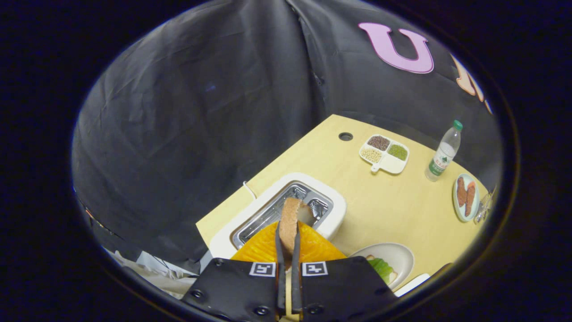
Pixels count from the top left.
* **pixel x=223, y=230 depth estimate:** 183 millimetres
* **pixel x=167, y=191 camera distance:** 510 millimetres
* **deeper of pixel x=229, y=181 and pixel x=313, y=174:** pixel x=229, y=181
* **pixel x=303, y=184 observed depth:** 218 millimetres
